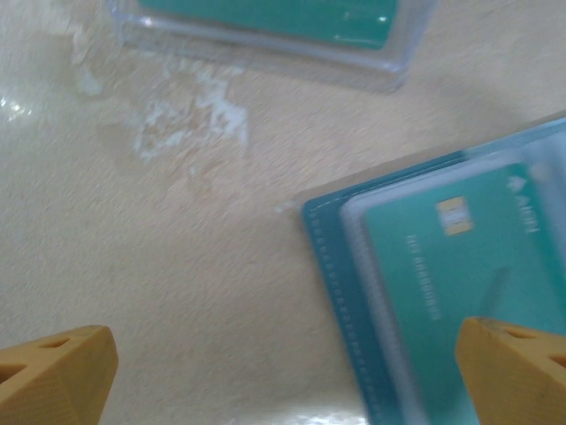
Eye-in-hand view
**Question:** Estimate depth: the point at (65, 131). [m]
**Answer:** 0.124 m

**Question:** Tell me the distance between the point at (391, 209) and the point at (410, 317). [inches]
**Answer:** 1.3 in

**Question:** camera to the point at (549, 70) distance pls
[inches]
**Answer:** 4.8 in

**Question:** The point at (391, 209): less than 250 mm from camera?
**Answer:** Yep

